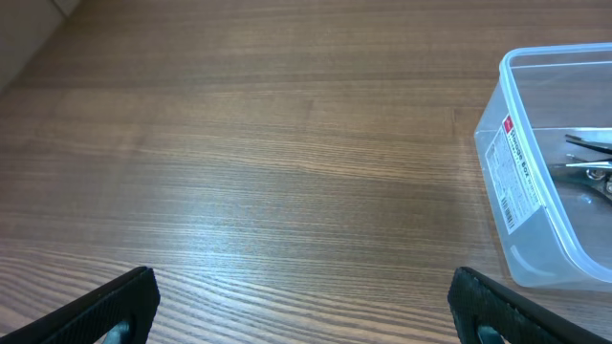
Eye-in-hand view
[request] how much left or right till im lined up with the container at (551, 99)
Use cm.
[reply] 23.2cm right
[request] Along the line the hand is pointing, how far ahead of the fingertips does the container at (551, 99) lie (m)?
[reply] 0.223m
